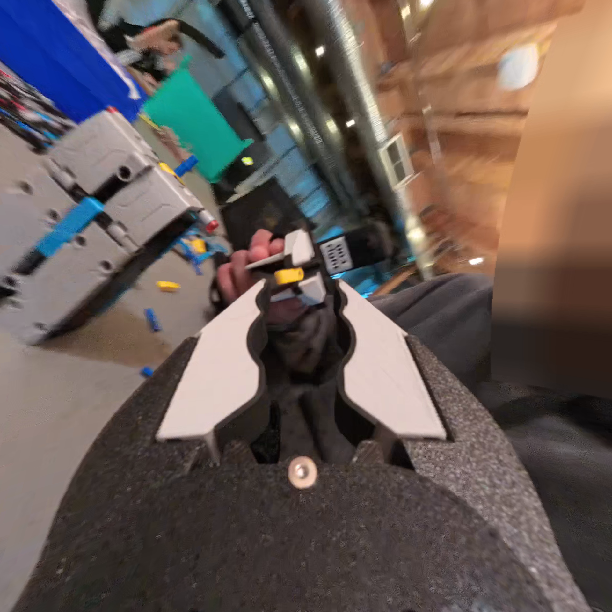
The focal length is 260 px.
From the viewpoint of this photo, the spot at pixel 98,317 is 184 millimetres away.
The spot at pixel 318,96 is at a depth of 4814 millimetres.
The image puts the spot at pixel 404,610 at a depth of 37 millimetres.
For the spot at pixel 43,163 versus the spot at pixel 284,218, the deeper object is the spot at pixel 284,218.
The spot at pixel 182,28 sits 1185 millimetres from the camera.
